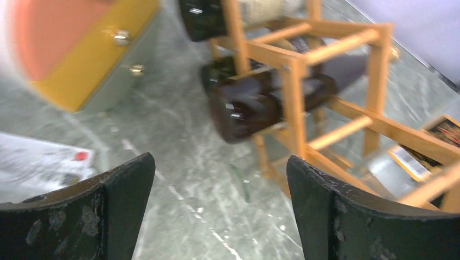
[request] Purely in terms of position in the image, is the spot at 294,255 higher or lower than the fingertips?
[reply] Lower
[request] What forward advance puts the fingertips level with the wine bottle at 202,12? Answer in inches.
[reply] Roughly 8.8 inches
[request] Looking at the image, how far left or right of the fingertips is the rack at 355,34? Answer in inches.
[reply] Right by 5.4 inches
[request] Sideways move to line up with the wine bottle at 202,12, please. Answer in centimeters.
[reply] Left by 3.1 centimeters
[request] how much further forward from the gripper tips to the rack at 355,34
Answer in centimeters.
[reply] Roughly 15.3 centimeters
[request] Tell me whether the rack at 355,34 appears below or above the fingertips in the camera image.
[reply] Above
